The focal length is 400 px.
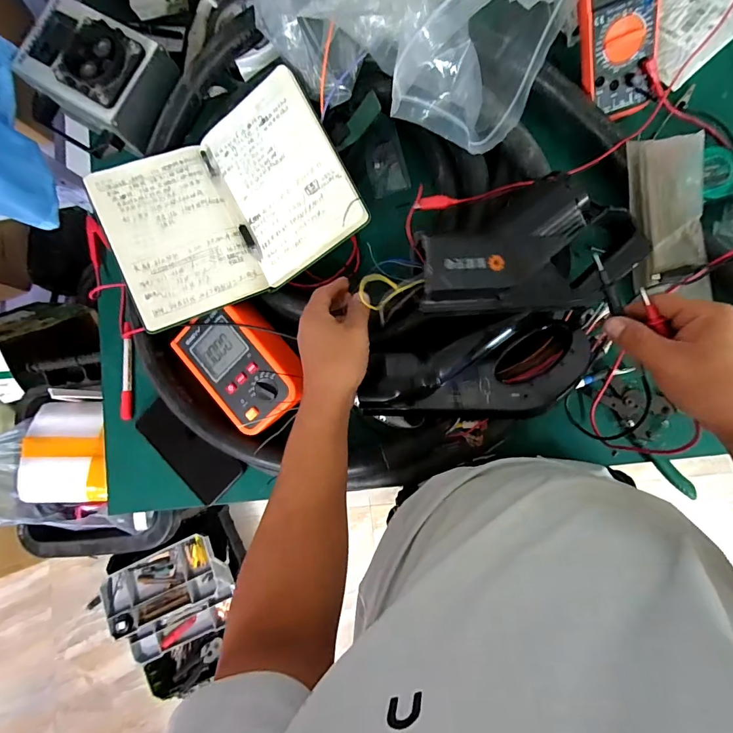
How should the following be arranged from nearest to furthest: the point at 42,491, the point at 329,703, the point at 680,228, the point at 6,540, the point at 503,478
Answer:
1. the point at 329,703
2. the point at 503,478
3. the point at 680,228
4. the point at 42,491
5. the point at 6,540

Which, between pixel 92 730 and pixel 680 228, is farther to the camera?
pixel 92 730

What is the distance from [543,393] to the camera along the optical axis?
1.380ft

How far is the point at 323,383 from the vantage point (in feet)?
1.14

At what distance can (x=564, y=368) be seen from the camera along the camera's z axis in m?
0.43

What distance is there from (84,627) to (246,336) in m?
1.59

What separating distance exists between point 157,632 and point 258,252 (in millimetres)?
1324

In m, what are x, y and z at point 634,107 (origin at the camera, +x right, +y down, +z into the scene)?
(0.331, -0.319, 0.497)

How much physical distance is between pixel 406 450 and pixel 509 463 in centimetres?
12.3

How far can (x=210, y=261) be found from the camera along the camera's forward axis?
0.47 m

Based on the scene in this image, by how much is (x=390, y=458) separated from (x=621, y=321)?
0.28 metres

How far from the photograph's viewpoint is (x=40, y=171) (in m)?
0.58

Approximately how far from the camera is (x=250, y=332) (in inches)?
18.49

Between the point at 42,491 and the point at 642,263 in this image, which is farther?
the point at 42,491

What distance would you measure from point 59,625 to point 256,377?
1572mm

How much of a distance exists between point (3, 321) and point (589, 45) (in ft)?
4.66

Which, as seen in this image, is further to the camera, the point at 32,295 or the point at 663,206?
the point at 32,295

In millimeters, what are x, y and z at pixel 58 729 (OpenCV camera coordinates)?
(-1052, 1240, 1376)

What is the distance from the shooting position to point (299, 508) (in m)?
0.31

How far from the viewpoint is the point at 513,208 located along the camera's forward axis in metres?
0.44

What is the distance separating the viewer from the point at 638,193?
1.552 ft

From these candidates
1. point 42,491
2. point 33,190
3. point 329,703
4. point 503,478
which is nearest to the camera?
point 329,703

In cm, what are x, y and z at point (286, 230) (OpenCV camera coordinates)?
(-9.3, -15.8, 46.7)
